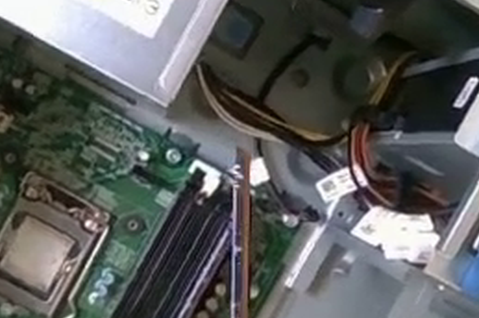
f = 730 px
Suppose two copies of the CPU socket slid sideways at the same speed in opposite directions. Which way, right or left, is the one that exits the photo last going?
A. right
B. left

A

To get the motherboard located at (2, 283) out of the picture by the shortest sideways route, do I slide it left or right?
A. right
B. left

B

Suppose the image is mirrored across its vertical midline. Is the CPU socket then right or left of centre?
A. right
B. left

A

